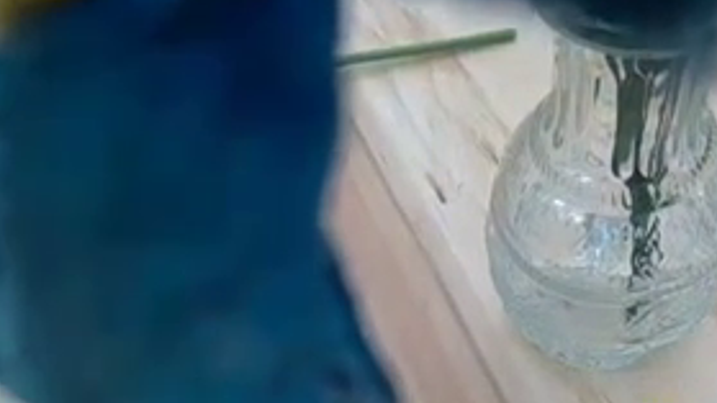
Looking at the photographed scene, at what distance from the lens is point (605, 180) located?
22.4 centimetres

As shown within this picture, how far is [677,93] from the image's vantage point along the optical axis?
0.676ft

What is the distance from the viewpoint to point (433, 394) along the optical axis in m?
0.276

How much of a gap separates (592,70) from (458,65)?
0.172 metres

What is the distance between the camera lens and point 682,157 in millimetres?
221

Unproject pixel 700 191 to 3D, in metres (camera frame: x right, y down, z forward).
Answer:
(0.095, -0.003, 0.228)

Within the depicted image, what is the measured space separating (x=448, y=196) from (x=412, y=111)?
0.050m

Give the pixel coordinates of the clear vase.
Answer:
(623,229)

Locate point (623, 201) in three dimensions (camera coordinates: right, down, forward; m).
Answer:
(0.073, 0.000, 0.226)

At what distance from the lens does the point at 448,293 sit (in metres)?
0.301

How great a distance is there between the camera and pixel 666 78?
201 millimetres

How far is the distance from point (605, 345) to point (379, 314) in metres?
0.083

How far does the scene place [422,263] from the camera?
0.311 m

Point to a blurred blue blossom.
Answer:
(209, 283)

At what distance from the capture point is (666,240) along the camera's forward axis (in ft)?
0.758
